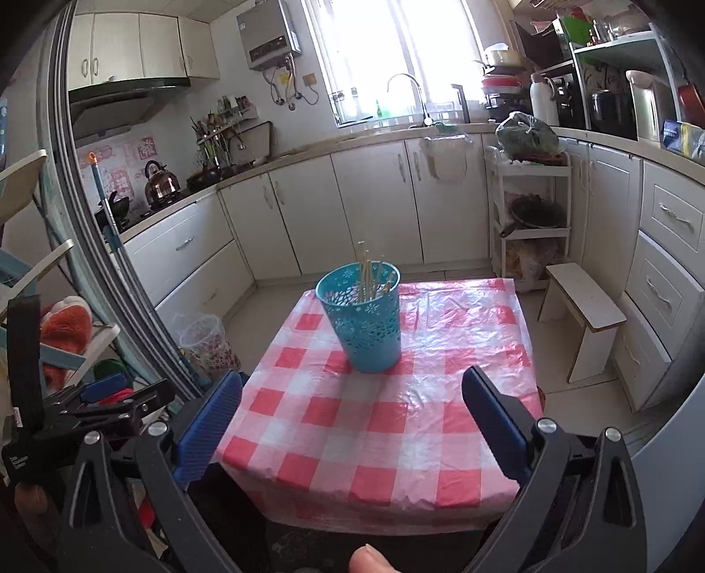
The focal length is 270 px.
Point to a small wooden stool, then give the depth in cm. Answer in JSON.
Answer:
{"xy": [581, 317], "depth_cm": 60.2}

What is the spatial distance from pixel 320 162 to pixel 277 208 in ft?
1.19

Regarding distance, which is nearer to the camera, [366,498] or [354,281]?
[366,498]

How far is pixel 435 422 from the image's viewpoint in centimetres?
34.0

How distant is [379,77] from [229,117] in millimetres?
1065

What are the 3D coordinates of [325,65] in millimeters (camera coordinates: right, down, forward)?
(-175, -1521, 1302)

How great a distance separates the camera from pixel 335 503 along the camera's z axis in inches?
11.09

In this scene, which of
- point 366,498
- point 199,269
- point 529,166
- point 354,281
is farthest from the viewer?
point 199,269

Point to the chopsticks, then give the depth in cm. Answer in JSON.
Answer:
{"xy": [366, 273], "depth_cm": 45.7}

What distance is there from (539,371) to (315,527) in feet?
2.78

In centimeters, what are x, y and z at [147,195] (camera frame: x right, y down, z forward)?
(-121.7, -59.4, 118.8)

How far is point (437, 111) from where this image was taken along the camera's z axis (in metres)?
1.35

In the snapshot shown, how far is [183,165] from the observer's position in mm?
1595

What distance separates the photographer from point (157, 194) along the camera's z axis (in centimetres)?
119.3

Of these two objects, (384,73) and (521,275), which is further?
(384,73)

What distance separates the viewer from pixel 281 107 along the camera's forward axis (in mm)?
1491

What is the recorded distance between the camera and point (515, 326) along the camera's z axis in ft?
1.46

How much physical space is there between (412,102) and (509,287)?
4.830ft

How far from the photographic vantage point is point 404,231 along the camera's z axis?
1.33 meters
